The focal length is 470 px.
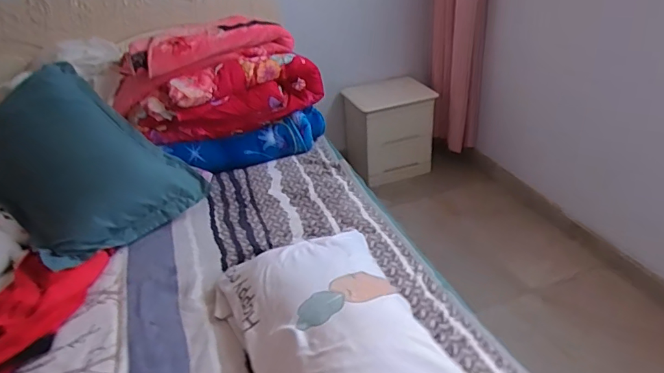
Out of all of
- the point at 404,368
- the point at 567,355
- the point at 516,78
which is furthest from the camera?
the point at 516,78

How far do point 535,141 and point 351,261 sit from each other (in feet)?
5.081

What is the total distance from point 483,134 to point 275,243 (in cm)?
154.6

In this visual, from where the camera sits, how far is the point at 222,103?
5.359ft

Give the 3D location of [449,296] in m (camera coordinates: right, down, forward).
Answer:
(0.275, 0.257, 1.100)

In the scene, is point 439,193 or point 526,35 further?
point 439,193

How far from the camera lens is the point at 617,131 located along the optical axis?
1.994 metres

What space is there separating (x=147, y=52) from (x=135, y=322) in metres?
0.937

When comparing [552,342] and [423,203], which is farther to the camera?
[423,203]

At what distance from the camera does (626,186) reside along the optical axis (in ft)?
6.644

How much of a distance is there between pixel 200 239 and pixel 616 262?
5.245 ft

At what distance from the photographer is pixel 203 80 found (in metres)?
1.602

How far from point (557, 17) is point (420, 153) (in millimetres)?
911

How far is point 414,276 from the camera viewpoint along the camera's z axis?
115.7 cm

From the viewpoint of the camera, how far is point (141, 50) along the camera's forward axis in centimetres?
160.8

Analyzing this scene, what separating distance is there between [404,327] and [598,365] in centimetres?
103.7

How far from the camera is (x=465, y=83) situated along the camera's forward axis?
2.414m

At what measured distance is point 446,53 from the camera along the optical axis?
2412mm

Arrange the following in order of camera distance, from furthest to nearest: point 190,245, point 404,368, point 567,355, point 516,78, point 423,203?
1. point 423,203
2. point 516,78
3. point 567,355
4. point 190,245
5. point 404,368

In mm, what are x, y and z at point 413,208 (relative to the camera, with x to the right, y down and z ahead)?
(422, 113, 2438)

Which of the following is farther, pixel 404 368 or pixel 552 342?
pixel 552 342

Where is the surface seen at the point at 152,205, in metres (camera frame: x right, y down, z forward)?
(-0.521, 0.056, 1.367)

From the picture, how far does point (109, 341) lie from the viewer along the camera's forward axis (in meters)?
1.061
